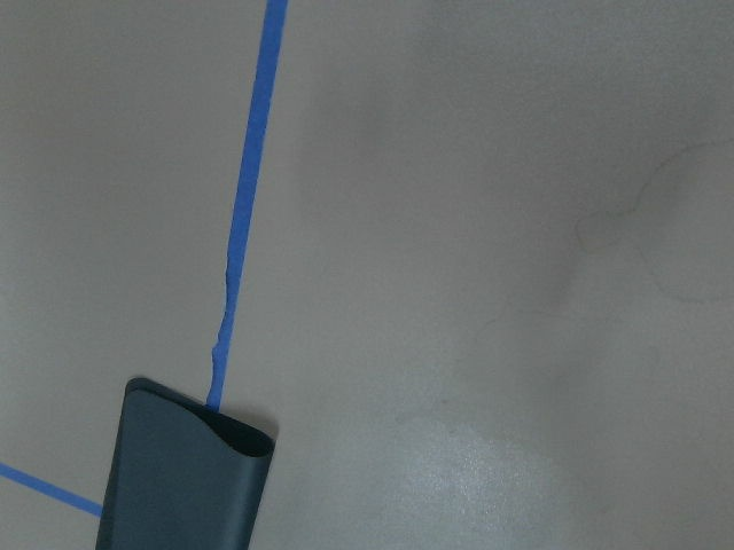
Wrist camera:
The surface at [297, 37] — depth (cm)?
24.0 cm
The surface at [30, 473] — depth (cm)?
35.5 cm
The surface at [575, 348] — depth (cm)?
24.5 cm
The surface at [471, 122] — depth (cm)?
23.1 cm
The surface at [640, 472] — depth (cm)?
25.2 cm
